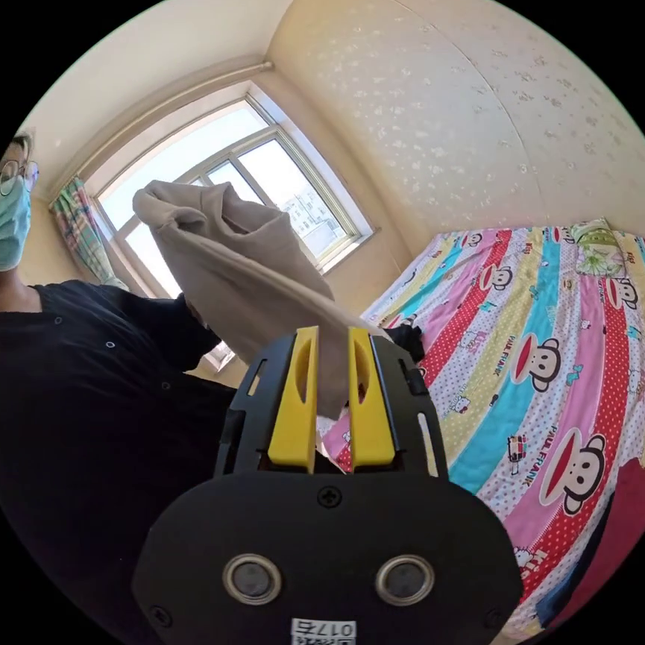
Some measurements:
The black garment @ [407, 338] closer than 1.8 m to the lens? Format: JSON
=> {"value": true}
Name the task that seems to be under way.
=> Handling a piece of clothing
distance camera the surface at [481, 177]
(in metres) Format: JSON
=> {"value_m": 1.04}
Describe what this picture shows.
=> A gripper with yellow jaws is in front of a beige garment in a bedroom, with a masked person in black on the left and a bed with a colourful striped monkey-print cover on the right.
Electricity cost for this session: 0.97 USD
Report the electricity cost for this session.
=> The electricity cost for this session is 0.97 USD.
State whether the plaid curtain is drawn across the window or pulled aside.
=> The plaid curtain is pulled aside.
